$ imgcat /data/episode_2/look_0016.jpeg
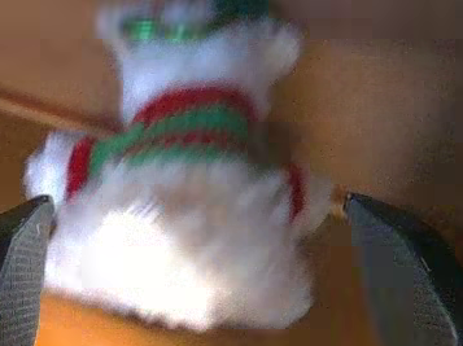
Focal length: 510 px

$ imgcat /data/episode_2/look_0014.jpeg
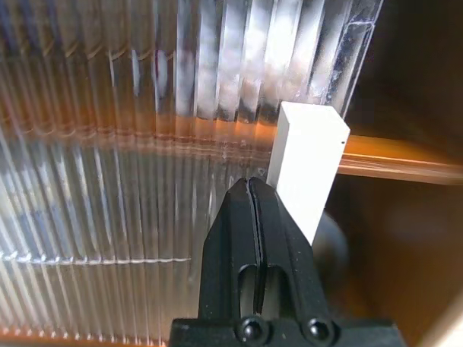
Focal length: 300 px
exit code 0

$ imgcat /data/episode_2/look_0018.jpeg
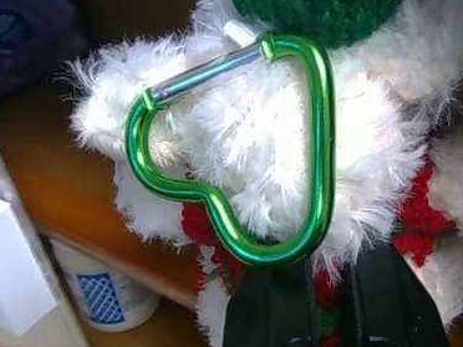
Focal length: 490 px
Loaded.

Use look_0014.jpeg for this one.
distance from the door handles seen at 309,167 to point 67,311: 22.8 cm
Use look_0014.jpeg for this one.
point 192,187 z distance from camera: 14.7 cm
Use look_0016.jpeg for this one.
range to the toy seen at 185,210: 14.4 cm
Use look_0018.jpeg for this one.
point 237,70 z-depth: 8.9 cm
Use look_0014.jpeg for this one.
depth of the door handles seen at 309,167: 9.7 cm
